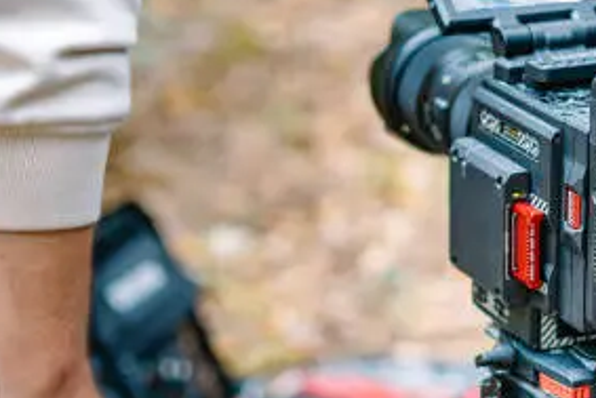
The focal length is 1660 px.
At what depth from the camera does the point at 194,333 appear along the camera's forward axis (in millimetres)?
2937

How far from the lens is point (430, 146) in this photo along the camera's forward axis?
1729 millimetres

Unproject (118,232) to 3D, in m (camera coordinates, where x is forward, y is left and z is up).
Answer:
(2.91, 0.31, -0.06)

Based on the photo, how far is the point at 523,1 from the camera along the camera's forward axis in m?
1.60

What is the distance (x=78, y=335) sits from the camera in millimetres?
1382

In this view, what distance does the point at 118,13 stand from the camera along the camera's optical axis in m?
1.27

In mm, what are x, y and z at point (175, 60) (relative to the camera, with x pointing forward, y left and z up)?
(5571, 405, 462)

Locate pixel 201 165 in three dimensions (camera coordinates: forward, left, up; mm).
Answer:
(4798, 277, 97)

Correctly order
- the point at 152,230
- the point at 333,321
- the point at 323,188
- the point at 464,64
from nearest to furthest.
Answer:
1. the point at 464,64
2. the point at 152,230
3. the point at 333,321
4. the point at 323,188

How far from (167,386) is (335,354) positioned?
36.5 inches

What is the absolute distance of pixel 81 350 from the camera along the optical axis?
139cm

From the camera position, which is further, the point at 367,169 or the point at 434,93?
the point at 367,169

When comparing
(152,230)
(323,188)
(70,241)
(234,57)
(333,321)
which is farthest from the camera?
(234,57)

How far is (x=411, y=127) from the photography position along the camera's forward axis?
68.2 inches

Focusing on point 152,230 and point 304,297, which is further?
point 304,297

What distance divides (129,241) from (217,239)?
55.4 inches

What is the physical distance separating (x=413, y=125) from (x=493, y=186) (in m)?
0.32

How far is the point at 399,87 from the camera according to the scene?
172 cm

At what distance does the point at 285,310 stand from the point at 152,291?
111 centimetres

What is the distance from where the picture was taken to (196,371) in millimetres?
2908

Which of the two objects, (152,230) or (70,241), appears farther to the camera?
(152,230)

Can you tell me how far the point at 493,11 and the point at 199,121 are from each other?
11.8ft

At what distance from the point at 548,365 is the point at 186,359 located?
1538 mm
